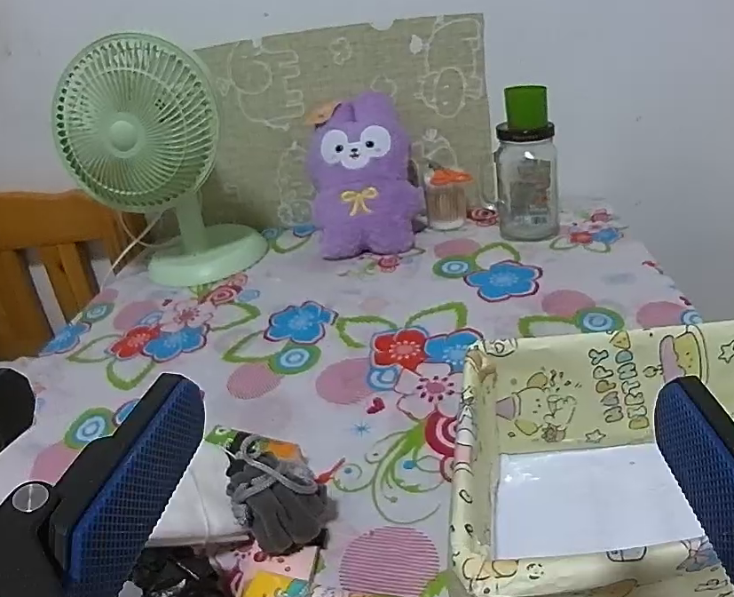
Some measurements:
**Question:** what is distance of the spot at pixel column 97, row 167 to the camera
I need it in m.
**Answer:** 0.580 m.

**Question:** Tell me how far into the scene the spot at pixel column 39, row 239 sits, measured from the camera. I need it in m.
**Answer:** 0.858 m.

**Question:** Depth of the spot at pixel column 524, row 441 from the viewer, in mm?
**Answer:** 334 mm.

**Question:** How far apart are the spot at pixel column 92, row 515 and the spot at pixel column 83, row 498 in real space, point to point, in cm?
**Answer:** 0.4 cm.

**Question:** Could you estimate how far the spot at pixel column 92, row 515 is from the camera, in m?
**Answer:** 0.072 m.

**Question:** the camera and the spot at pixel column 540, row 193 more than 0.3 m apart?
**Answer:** Yes.

